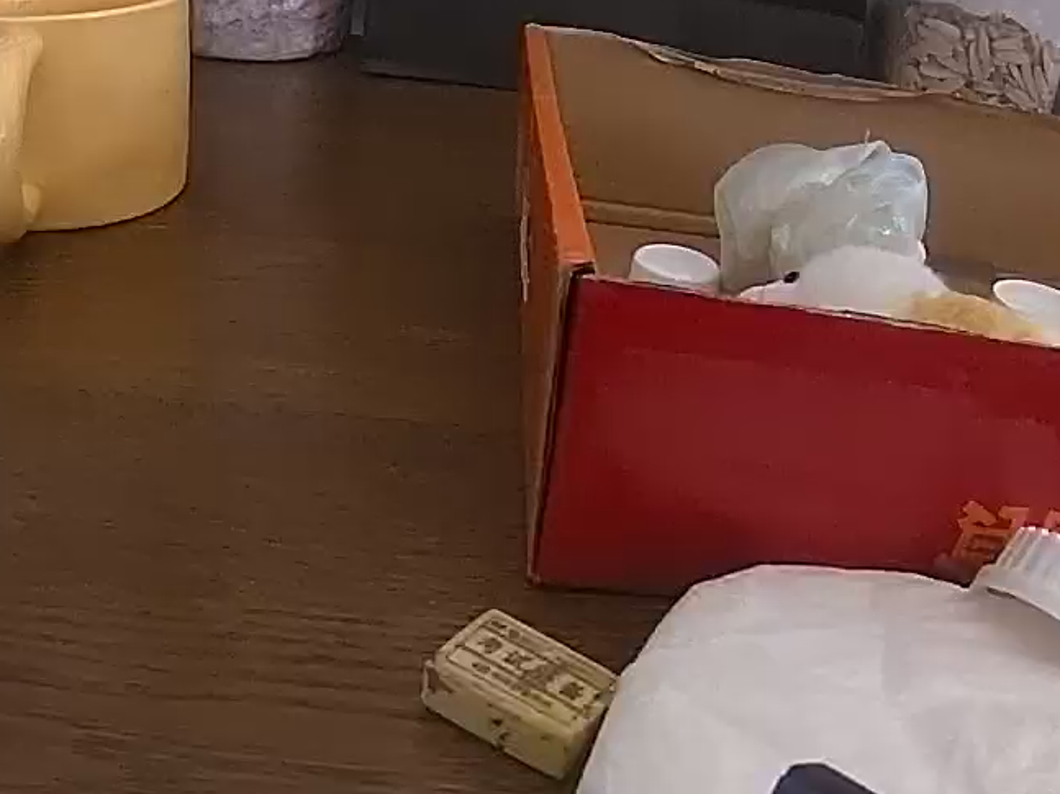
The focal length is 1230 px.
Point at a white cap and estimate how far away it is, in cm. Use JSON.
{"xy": [1046, 567], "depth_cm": 21.4}
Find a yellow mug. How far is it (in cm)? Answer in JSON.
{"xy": [54, 79], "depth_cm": 37.5}
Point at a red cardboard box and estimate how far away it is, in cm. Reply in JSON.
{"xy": [700, 434], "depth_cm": 23.0}
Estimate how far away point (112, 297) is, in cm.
36.8
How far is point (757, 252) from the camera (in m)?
0.363
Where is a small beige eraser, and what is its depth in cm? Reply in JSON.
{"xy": [510, 685], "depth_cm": 21.5}
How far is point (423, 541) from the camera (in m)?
0.273
